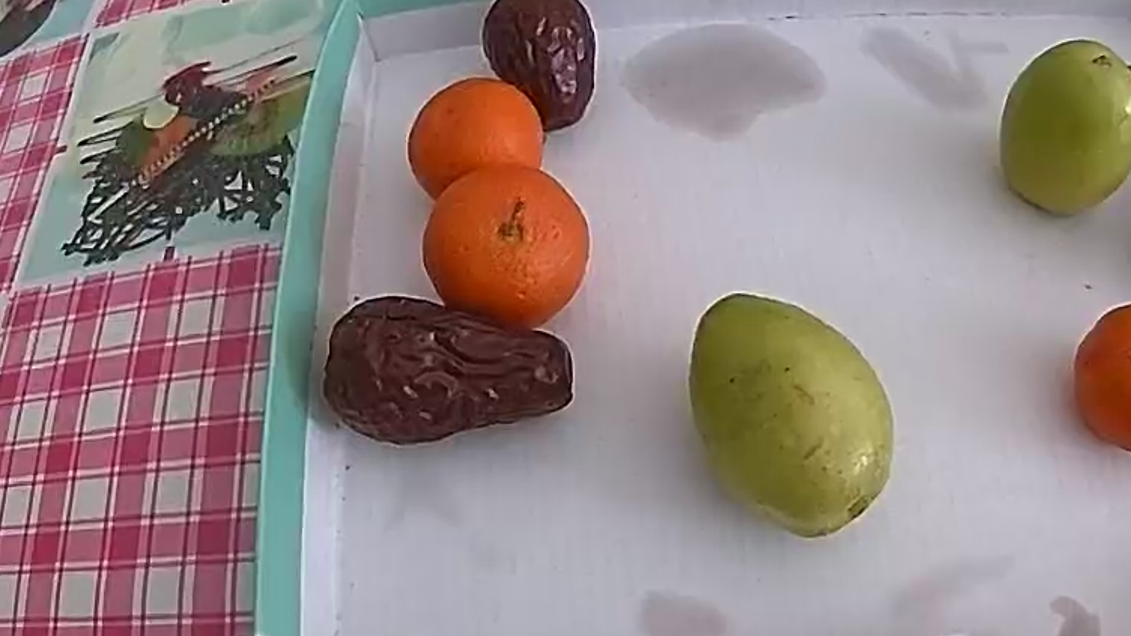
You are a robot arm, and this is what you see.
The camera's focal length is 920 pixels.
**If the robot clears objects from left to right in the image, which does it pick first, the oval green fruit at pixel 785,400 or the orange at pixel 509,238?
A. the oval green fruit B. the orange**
B

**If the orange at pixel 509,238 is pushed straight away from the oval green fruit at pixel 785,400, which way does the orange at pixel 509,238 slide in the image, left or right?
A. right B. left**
B

